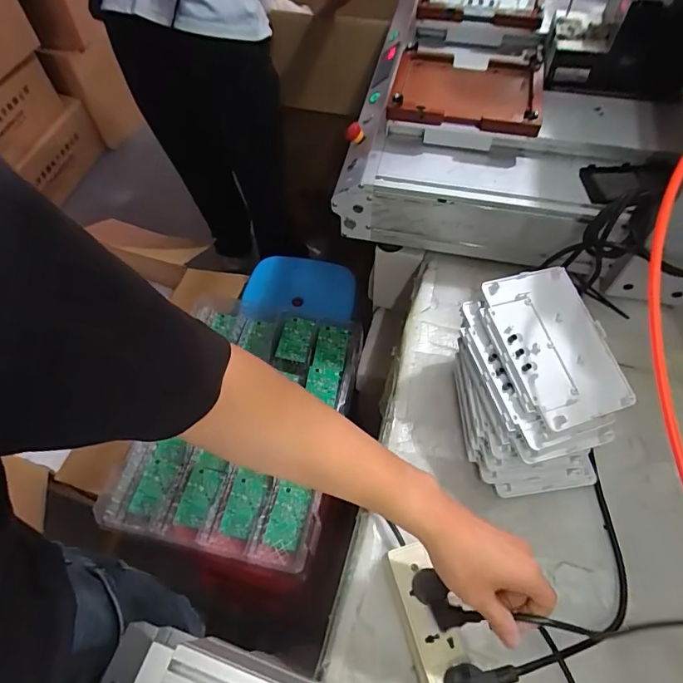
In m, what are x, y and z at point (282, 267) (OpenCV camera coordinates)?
(-0.145, -0.181, 1.143)

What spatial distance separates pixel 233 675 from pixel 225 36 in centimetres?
95.2

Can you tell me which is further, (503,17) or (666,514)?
(503,17)

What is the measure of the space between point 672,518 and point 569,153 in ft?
1.639

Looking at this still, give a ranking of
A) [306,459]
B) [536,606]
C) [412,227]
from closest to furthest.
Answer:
[306,459], [536,606], [412,227]

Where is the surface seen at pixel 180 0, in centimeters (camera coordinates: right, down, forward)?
(-26.5, -56.1, 77.3)

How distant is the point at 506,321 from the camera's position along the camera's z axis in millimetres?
542

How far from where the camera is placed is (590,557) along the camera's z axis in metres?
0.548

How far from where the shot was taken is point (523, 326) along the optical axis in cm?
54.3

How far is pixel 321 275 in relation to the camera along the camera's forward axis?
45.62 inches

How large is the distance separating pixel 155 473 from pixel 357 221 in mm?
561

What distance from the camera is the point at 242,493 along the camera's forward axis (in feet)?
2.690

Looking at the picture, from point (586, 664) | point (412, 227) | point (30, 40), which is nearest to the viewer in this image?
point (586, 664)

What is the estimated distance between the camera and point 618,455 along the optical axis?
625mm

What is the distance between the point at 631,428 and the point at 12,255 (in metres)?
0.689

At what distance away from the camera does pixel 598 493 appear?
0.582 m

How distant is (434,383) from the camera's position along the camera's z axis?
0.656m

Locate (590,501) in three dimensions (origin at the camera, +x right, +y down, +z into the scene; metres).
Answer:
(0.306, 0.197, 0.577)

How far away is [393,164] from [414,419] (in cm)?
37.0

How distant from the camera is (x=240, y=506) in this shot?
0.809 meters

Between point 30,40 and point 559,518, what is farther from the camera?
point 30,40

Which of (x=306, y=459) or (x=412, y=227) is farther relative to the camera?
(x=412, y=227)

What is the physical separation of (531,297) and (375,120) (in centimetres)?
39.3
